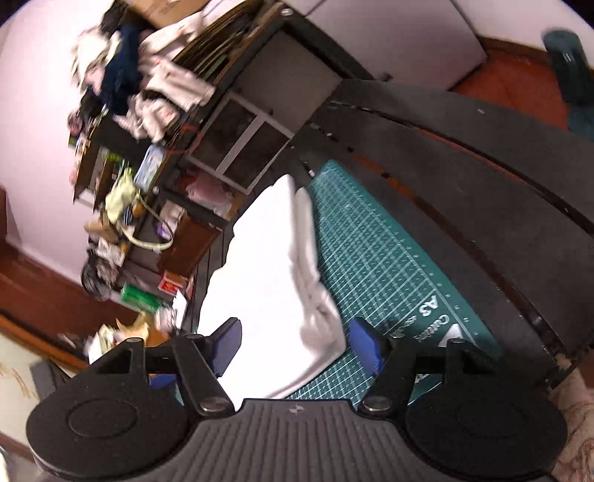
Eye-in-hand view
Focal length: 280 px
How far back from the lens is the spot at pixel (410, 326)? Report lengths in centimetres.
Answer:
About 15.3 cm.
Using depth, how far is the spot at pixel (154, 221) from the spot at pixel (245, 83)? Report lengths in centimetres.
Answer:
About 91.7 cm apart.
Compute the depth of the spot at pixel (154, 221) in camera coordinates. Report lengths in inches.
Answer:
The camera is 56.3 in from the spot at pixel (154, 221).
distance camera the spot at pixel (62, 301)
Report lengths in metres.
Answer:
The camera is 1.749 m from the spot at pixel (62, 301).
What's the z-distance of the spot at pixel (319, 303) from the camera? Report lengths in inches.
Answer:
I'd estimate 8.2 in.
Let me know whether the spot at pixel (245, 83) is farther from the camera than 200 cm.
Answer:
no
